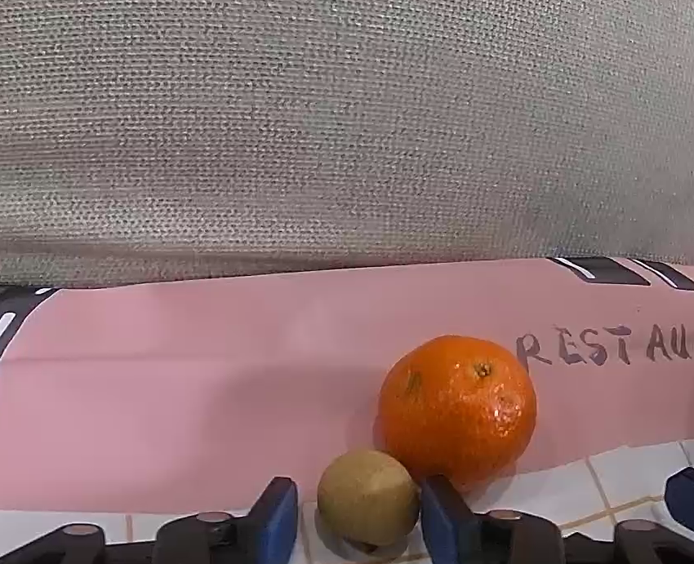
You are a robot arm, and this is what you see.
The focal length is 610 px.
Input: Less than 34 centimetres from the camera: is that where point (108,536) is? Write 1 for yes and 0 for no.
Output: 1
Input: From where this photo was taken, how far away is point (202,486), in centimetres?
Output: The camera is 16.4 centimetres from point (202,486).
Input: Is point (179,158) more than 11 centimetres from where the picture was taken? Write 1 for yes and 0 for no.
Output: 1
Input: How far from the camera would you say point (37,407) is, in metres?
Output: It's roughly 0.166 metres from the lens.
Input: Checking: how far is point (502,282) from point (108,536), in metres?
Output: ~0.184 metres
